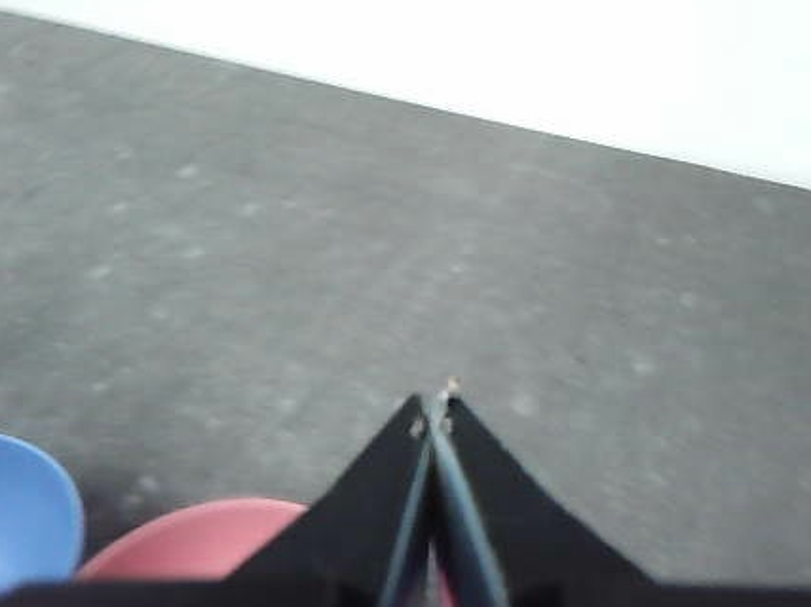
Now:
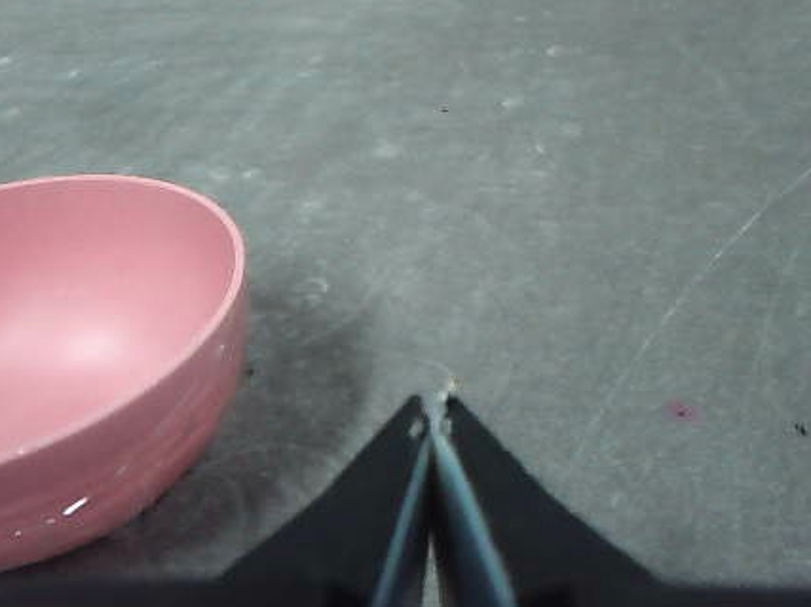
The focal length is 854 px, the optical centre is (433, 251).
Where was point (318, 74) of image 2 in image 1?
[469, 273]
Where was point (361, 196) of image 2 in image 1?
hidden
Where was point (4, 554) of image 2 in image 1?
out of view
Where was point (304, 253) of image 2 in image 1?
hidden
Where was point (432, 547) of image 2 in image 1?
on the gripper
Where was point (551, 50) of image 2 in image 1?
[687, 299]
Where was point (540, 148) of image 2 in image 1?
[665, 446]
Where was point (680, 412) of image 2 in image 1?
out of view
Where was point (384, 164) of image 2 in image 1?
[523, 425]
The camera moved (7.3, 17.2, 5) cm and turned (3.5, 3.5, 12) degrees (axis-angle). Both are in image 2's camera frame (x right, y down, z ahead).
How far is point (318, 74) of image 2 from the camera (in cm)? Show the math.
In image 1: (469, 273)
Lens distortion: small
With the camera's turn undone = (469, 273) rotated by (-3.5, -3.5, -12) degrees = (426, 322)
Disparity in y = 322 − 74 = 248 px
Pixels from centre = 322 − 251 = 71 px
Depth = (focal length × move down − pixels from centre × move ahead) ÷ disparity = (854 × 17.2 − 71 × 5) ÷ 248 = (14688.8 − 355) ÷ 248 = 14333.8 ÷ 248 = 57.8 cm
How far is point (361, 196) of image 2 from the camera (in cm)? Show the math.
In image 1: hidden, so can't triangulate
Depth ≈ 43.2 cm
